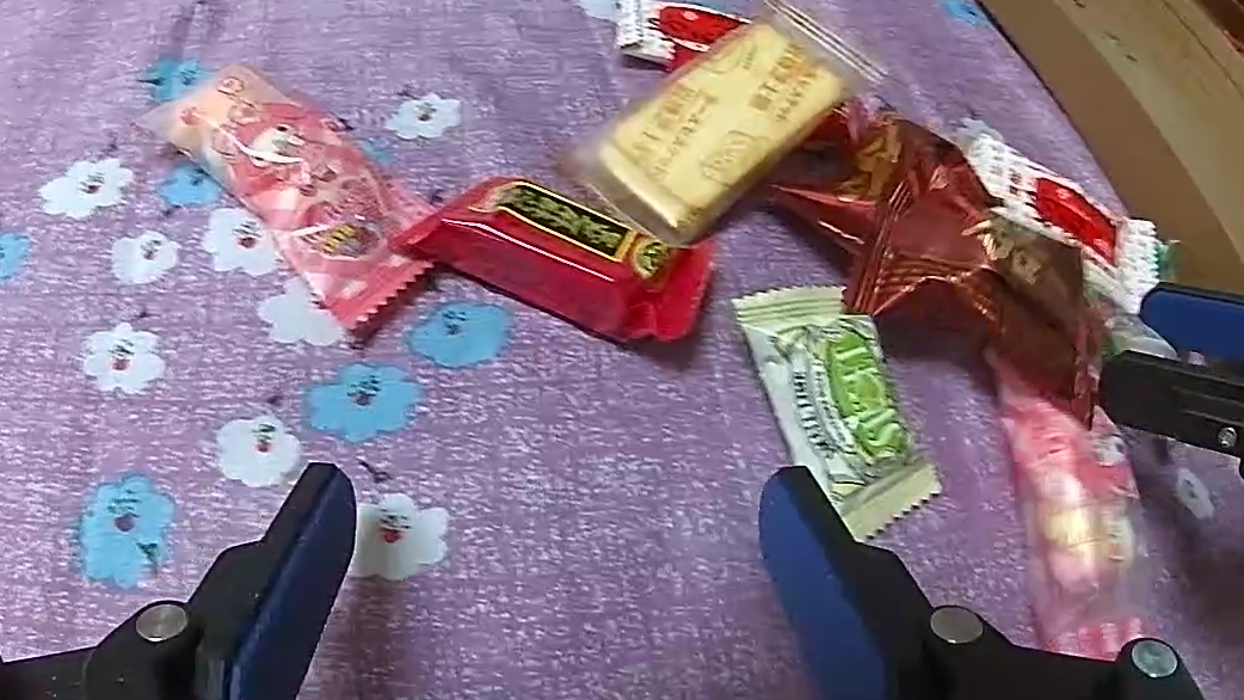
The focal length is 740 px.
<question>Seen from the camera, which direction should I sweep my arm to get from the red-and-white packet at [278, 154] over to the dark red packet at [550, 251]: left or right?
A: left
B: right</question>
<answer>B</answer>
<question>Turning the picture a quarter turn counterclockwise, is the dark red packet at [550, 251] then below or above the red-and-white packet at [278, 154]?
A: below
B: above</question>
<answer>B</answer>
